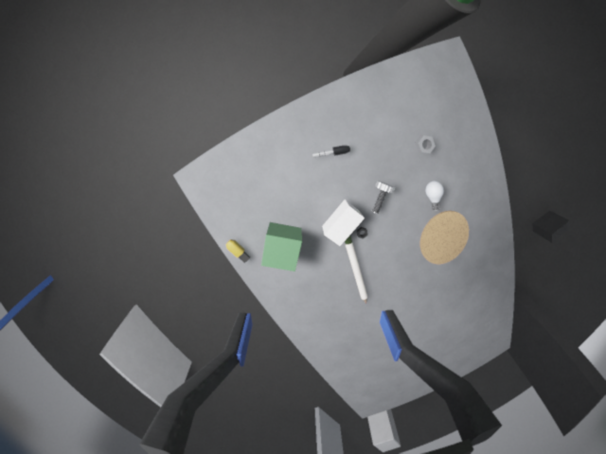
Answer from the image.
Gripper-to-bolt at (382, 195) alignment offset, please.
Answer: Jog 4.4 inches right and 0.7 inches up.
to get to the bulb at (435, 194), which way does the gripper go and how far on each axis
Answer: To get to the bulb at (435, 194): 7.7 inches right, 0.9 inches up and 9.3 inches forward.
What is the projected distance from the fingertips to the plug at (334, 151) along the approach direction?
Answer: The plug at (334, 151) is 9.8 inches ahead.
Sideways distance, fingertips to the spot at pixel (470, 258)?
Answer: 12.7 inches right or so.
Give me the range from the camera to the marker at (356, 268).
Answer: Estimated at 16.6 inches.
sideways offset the block at (342, 222) vs gripper
Answer: Something like 2.0 inches right.
Which side would I find the marker at (356, 268) on relative to my fingers, left or right?
Answer: It's right for the marker at (356, 268).
How far apart are the fingertips and the nut at (364, 235)?
Answer: I'd put it at 11.1 inches.
